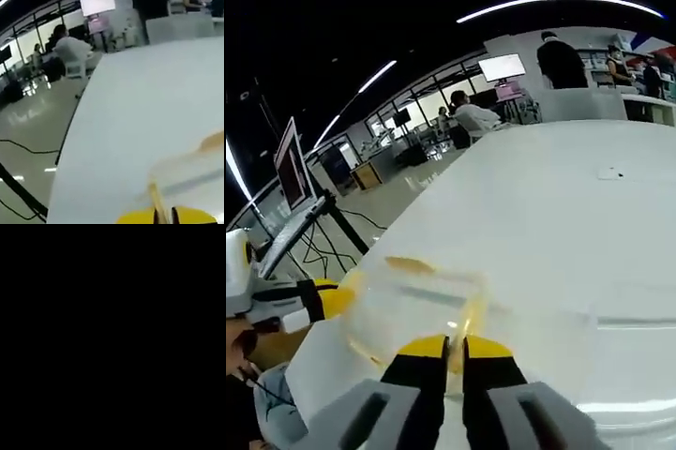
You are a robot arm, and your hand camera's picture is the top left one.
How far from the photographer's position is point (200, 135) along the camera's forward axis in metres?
0.236

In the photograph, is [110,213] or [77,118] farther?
[77,118]

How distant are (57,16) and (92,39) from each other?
223.9 cm

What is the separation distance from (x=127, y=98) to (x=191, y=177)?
27.0 cm

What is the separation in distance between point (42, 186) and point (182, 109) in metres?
1.597

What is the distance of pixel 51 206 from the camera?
22.0 centimetres

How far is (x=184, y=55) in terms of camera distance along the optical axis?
60.4 centimetres

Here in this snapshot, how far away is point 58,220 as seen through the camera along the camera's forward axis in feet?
0.644

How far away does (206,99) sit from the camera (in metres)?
0.310

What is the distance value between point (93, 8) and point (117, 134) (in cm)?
270.2

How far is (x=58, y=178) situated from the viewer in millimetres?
265

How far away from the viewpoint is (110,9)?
2508mm

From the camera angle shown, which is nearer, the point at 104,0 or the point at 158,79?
the point at 158,79

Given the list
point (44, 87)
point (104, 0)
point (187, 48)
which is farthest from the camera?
point (44, 87)

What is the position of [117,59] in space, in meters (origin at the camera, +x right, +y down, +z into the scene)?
(0.016, -0.261, 0.828)

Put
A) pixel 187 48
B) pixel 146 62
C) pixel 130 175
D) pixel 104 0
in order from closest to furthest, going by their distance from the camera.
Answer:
pixel 130 175
pixel 146 62
pixel 187 48
pixel 104 0

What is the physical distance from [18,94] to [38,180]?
3.139 metres

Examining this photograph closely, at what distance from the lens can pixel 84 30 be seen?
4401mm

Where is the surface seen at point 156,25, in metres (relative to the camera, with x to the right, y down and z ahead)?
(0.229, -0.518, 0.898)

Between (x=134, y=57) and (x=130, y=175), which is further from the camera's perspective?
(x=134, y=57)

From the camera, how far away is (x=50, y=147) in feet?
6.365

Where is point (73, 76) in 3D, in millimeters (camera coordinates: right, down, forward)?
(-570, -510, 2400)

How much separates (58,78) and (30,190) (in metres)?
3.072
